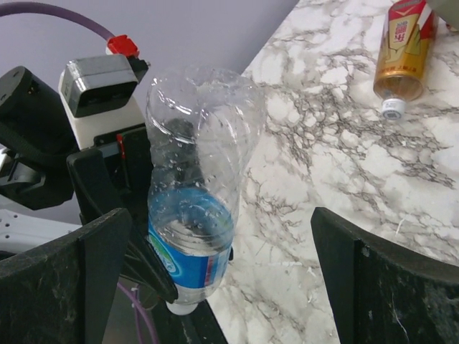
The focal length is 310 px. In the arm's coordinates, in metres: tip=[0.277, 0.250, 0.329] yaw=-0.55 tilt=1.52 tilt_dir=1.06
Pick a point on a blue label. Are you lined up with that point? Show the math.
Blue label: pixel (196, 271)
Spot straight below the gripper: (404, 315)
Offset right in the picture ≈ -0.063 m
Offset up in the picture ≈ -0.002 m
Picture right, in the arm's axes = (cos(yaw), sin(yaw)) = (cos(-0.55), sin(-0.55)) = (0.853, -0.523)
Picture up, in the arm's axes = (-sin(yaw), cos(yaw)) = (0.523, 0.853)
Move = offset right × picture right + offset up × picture up = -0.063 × (0.853, -0.523) + (-0.002) × (0.523, 0.853) = (-0.055, 0.031) m
New position = tip + move = (0.277, 0.250) + (-0.055, 0.031) = (0.222, 0.281) m
Length of the move = √((-0.055)² + 0.031²) = 0.063 m
Lined up (within 0.02 m)? 0.063 ≥ 0.02, so no
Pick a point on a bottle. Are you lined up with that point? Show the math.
Bottle: pixel (411, 21)
Spot straight below the gripper: (404, 315)
Offset right in the picture ≈ 0.145 m
Offset up in the picture ≈ 0.351 m
Picture right, in the arm's axes = (cos(yaw), sin(yaw)) = (cos(-0.55), sin(-0.55)) = (0.853, -0.523)
Picture up, in the arm's axes = (-sin(yaw), cos(yaw)) = (0.523, 0.853)
Move = offset right × picture right + offset up × picture up = 0.145 × (0.853, -0.523) + 0.351 × (0.523, 0.853) = (0.307, 0.224) m
New position = tip + move = (0.277, 0.250) + (0.307, 0.224) = (0.584, 0.474) m
Length of the move = √(0.307² + 0.224²) = 0.380 m
Lined up (within 0.02 m)? 0.380 ≥ 0.02, so no
